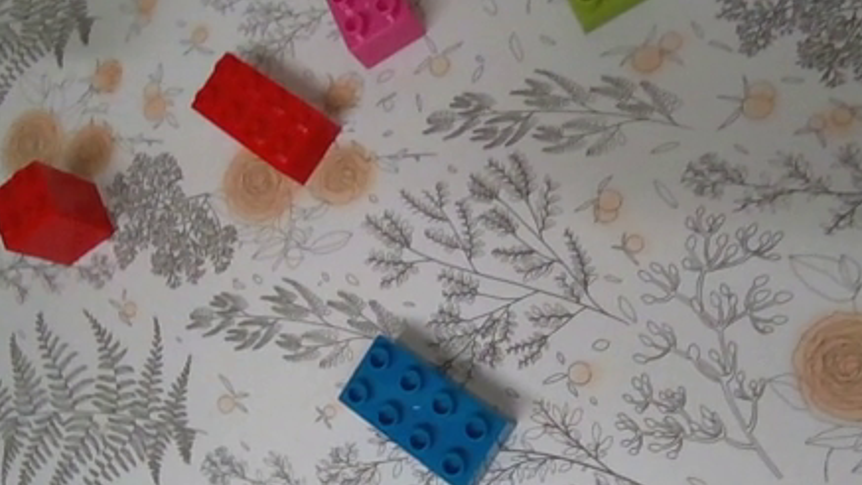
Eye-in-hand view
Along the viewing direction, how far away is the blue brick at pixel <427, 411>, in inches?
Looking through the camera, the blue brick at pixel <427, 411> is about 11.7 inches away.

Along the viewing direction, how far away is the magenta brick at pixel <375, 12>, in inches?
Looking through the camera, the magenta brick at pixel <375, 12> is about 13.0 inches away.

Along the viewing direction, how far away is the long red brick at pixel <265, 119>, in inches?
Looking through the camera, the long red brick at pixel <265, 119> is about 13.4 inches away.

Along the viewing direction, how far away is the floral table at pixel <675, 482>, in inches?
Looking through the camera, the floral table at pixel <675, 482> is about 11.2 inches away.

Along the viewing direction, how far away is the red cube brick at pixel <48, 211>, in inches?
Looking through the camera, the red cube brick at pixel <48, 211> is about 13.6 inches away.

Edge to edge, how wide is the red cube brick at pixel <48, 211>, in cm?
The true width of the red cube brick at pixel <48, 211> is 5.1 centimeters.

